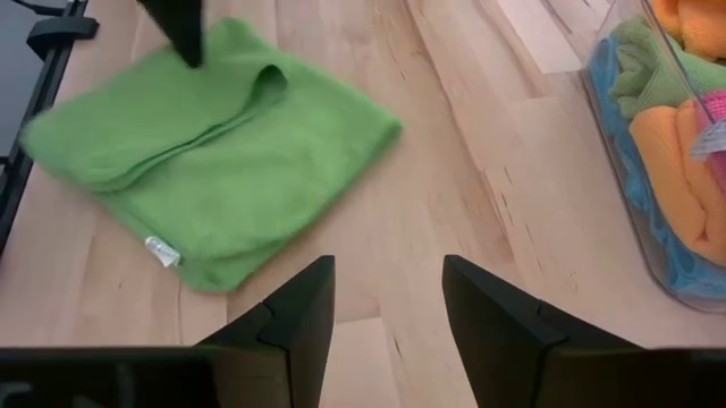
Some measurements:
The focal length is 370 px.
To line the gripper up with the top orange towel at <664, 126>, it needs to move 0.179m right.
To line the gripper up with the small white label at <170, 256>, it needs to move 0.135m left.
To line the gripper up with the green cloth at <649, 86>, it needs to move 0.185m right.
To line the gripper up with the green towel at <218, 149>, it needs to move 0.121m left.
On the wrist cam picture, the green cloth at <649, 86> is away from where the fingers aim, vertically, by 0.045m up.
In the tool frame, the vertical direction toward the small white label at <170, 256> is down.
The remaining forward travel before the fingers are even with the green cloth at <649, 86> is 0.164m.
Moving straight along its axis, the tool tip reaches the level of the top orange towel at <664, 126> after 0.135m.
